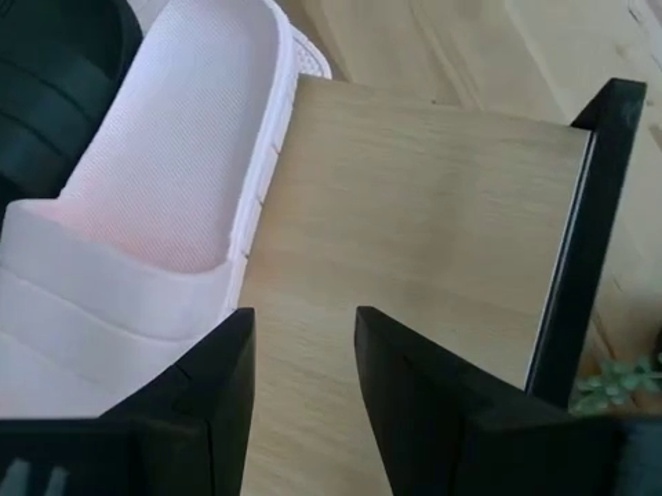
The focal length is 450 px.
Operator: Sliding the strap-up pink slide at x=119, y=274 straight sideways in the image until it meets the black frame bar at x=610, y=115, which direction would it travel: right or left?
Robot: Right.
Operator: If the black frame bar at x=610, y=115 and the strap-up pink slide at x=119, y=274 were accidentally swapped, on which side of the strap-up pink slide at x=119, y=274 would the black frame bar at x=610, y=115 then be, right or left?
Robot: Left.
